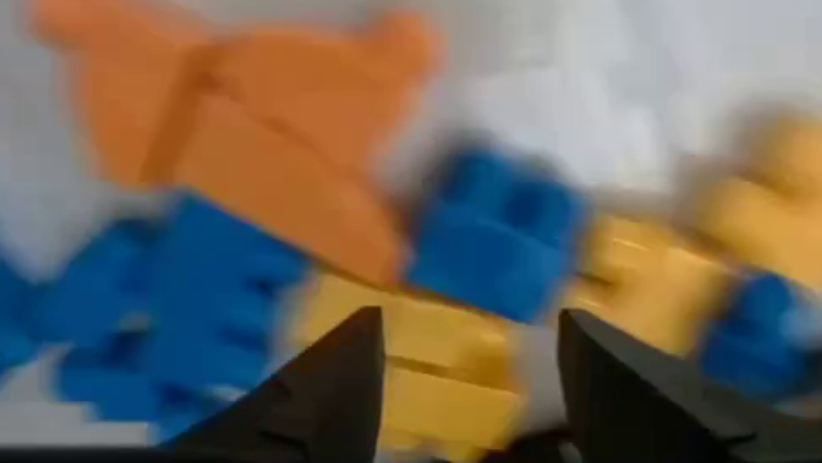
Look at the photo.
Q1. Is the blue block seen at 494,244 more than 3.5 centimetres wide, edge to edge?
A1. Yes

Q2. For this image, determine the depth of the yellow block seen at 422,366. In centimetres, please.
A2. Close to 25.6 centimetres.

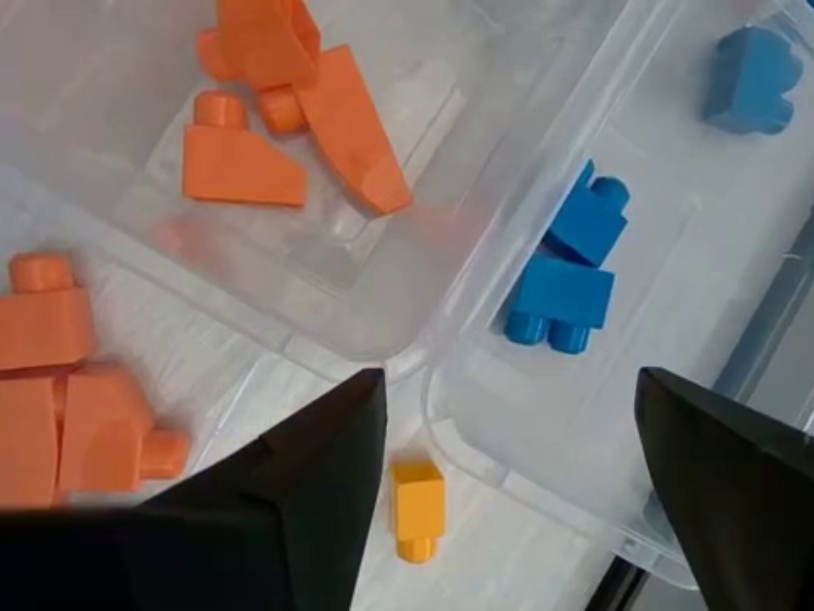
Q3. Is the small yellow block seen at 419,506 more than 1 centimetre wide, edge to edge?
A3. Yes

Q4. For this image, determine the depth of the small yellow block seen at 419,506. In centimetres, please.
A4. Close to 34.7 centimetres.

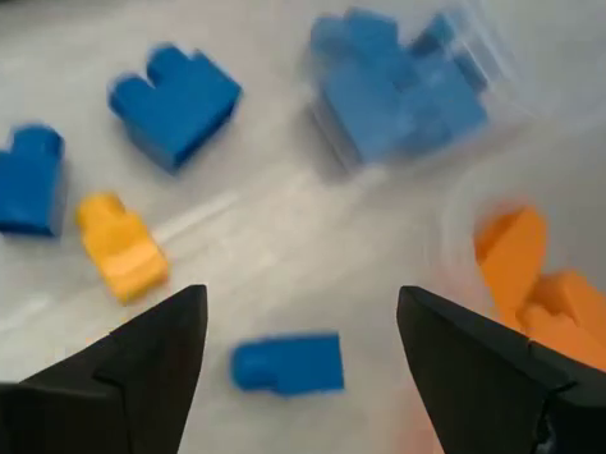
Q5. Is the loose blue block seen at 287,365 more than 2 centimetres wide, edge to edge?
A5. Yes

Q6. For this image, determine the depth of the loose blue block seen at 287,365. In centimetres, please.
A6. Close to 22.4 centimetres.

